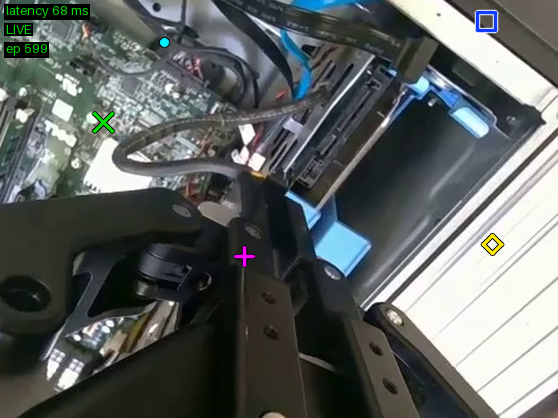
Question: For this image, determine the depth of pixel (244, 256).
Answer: approximately 109 mm

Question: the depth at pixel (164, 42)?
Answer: approximately 319 mm

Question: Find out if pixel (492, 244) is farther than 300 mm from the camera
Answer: yes

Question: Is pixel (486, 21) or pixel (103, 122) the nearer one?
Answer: pixel (486, 21)

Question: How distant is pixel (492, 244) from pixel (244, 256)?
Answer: approximately 333 mm

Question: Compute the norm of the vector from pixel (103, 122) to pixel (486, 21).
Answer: approximately 266 mm

